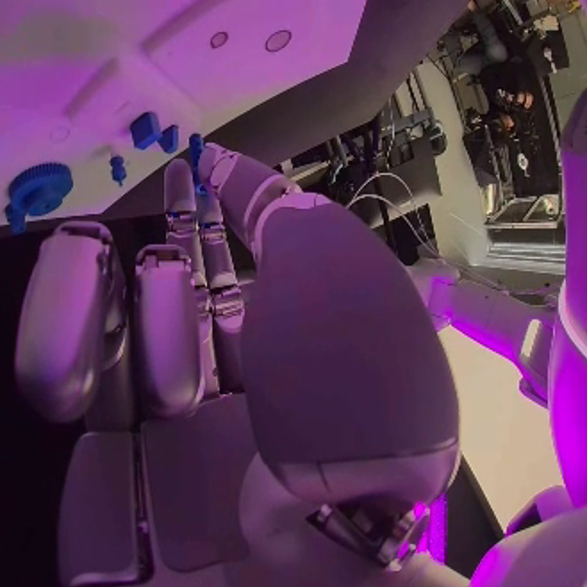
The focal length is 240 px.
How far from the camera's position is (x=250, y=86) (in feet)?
0.619

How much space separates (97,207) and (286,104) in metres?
0.295

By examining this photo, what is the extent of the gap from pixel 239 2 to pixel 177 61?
2.02 inches

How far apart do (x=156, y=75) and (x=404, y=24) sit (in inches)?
10.25

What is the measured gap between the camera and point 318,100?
31.5 centimetres

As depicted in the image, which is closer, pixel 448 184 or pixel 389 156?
pixel 389 156

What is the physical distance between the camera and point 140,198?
33.6 centimetres

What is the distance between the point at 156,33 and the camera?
0.085 metres

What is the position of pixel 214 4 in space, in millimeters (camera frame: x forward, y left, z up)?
(84, 39, 123)

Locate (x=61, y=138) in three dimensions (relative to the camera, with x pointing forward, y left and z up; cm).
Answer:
(10.4, 16.6, 8.5)

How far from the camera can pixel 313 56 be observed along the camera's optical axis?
0.185 metres

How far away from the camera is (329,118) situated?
1.424ft

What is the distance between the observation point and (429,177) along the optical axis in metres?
1.375

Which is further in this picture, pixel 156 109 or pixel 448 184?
pixel 448 184

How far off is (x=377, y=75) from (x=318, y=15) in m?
0.237

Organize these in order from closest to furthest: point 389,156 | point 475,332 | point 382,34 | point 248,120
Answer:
point 382,34, point 248,120, point 475,332, point 389,156

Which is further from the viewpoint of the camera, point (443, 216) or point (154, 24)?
point (443, 216)

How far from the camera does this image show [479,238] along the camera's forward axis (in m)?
2.677

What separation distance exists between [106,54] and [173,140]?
10.6 cm

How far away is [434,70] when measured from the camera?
7.157ft

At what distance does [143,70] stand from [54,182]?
0.119 meters

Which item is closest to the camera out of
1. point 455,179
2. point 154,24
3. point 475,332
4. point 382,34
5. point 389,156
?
point 154,24

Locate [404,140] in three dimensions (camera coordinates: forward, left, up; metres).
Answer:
(1.327, -0.733, 0.756)
